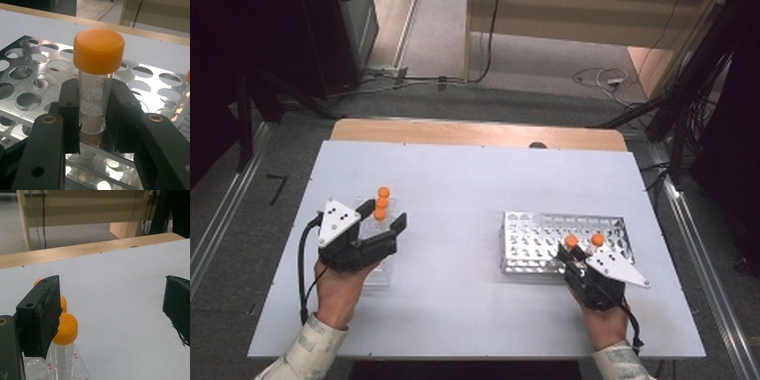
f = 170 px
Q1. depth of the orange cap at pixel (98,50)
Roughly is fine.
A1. Roughly 58 mm.

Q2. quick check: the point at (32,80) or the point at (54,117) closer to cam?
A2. The point at (54,117).

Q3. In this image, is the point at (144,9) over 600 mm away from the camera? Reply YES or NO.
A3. YES.

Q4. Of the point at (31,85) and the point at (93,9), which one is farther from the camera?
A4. The point at (93,9).

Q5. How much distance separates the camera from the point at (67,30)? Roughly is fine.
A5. Roughly 385 mm.

